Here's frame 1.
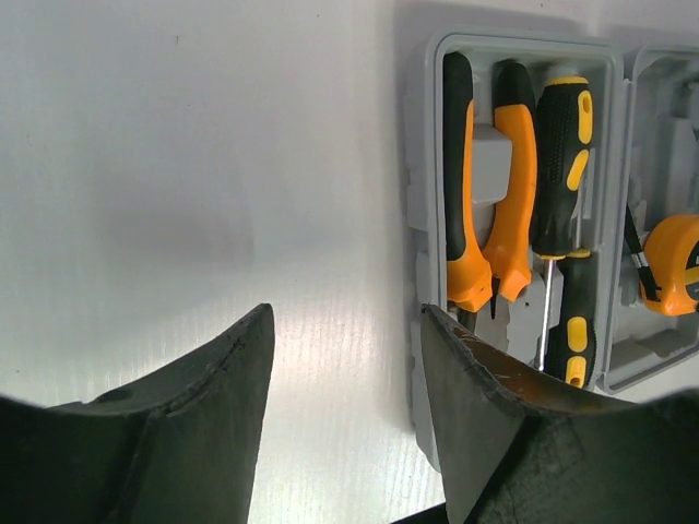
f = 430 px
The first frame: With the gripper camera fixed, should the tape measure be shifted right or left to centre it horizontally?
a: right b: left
b
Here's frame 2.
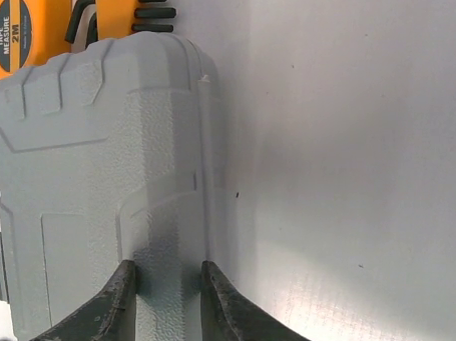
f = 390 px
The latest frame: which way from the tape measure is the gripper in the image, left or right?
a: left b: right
b
